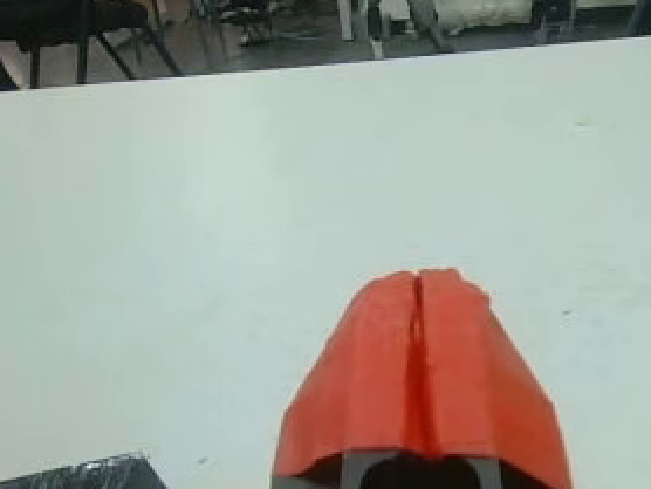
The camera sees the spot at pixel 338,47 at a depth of 312.8 centimetres.
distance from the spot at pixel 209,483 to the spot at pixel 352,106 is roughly 38.6 centimetres
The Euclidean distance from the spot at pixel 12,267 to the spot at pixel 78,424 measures 15.6 centimetres.
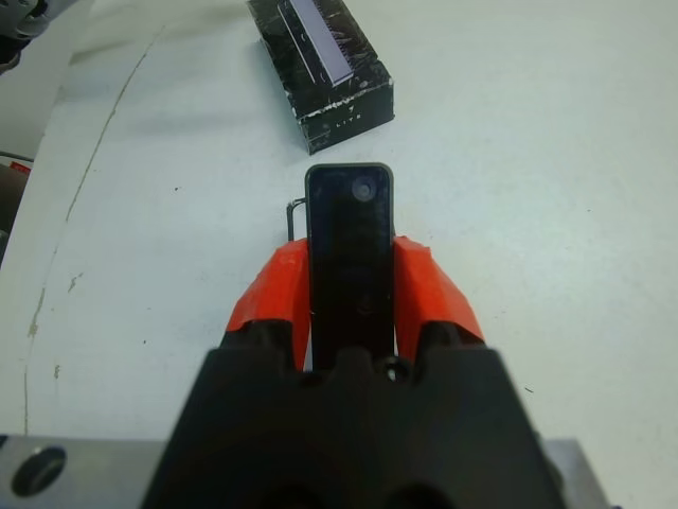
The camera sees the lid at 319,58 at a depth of 17.3 centimetres.
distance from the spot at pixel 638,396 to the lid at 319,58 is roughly 21.7 centimetres
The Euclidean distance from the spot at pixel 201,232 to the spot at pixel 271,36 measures 12.4 centimetres.
